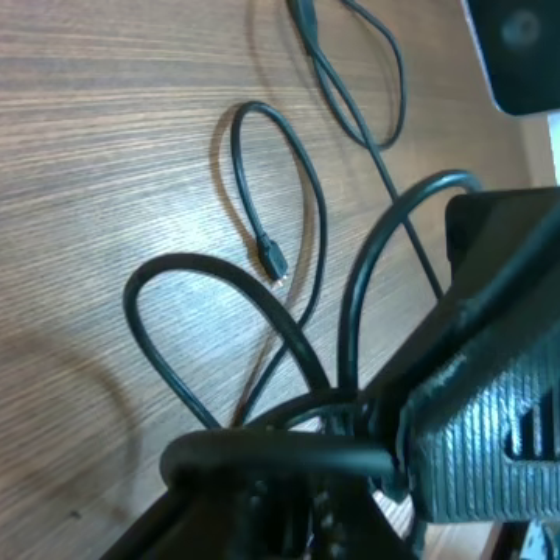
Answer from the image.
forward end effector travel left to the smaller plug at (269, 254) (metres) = 0.208
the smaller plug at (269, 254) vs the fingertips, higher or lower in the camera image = higher
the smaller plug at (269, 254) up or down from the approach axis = down
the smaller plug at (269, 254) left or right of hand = left
